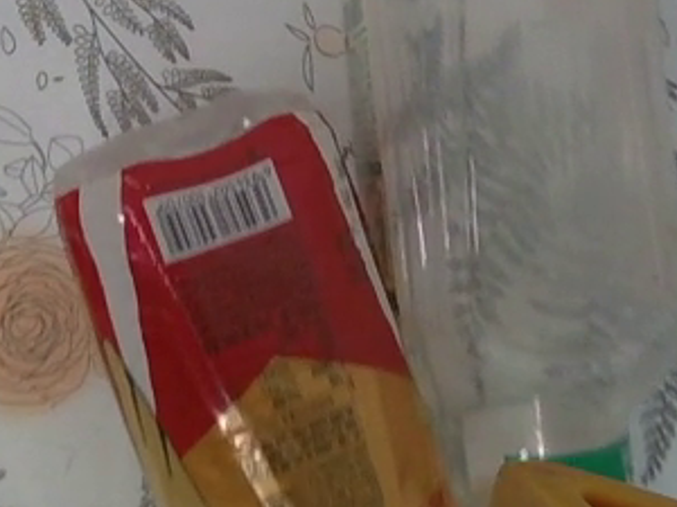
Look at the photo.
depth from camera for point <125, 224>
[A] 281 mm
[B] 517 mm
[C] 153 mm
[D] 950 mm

[C]

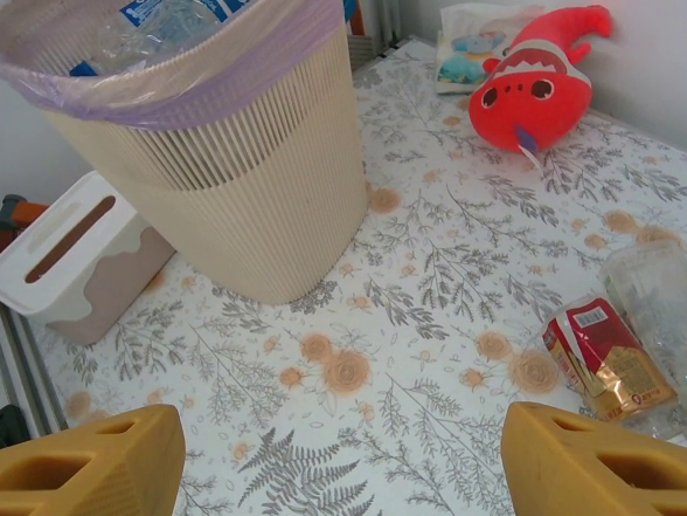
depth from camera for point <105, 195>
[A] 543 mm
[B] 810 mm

[A]

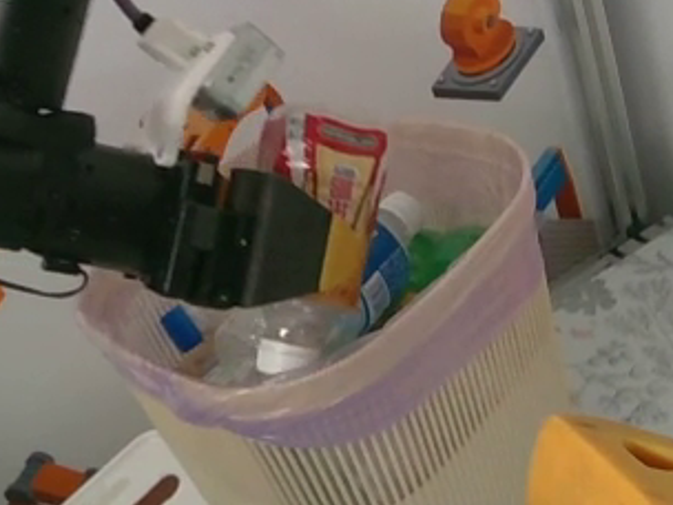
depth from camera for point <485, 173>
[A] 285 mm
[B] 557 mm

[B]

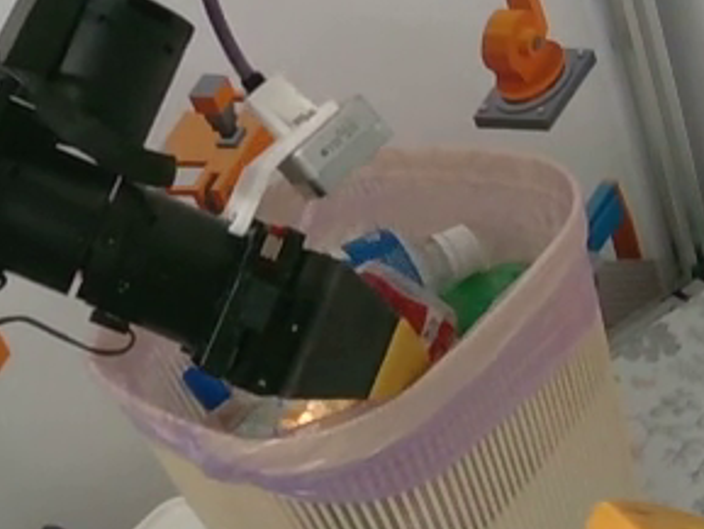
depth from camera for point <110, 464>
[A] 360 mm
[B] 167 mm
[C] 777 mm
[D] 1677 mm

[C]

